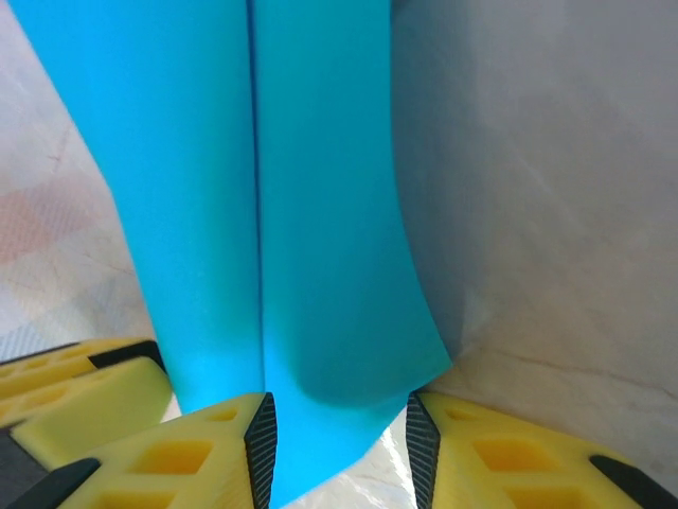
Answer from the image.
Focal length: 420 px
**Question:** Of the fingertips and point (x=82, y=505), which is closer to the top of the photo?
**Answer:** the fingertips

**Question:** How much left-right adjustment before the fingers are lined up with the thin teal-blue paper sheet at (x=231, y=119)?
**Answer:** 0.022 m to the left

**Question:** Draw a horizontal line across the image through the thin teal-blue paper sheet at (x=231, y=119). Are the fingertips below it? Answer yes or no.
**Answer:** yes

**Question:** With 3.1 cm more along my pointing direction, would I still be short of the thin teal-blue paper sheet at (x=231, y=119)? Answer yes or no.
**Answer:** no

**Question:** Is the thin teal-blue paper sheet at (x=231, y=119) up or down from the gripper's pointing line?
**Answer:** up

